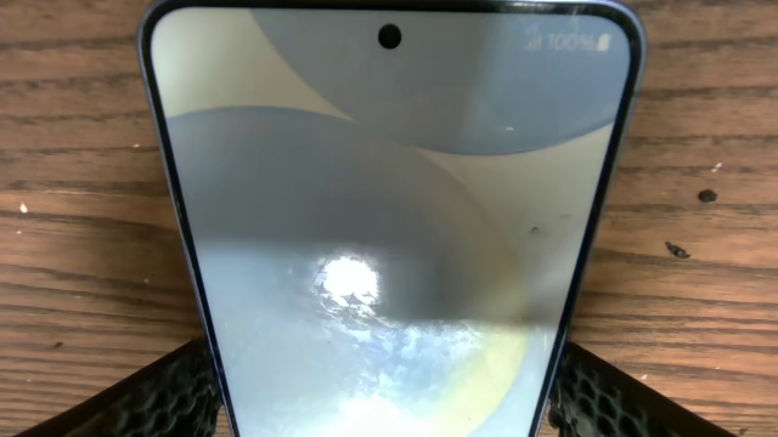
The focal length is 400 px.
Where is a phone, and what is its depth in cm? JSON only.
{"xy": [390, 131], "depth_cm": 6.3}
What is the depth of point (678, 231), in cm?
8.1
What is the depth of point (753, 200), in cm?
7.8
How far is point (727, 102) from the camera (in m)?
0.069
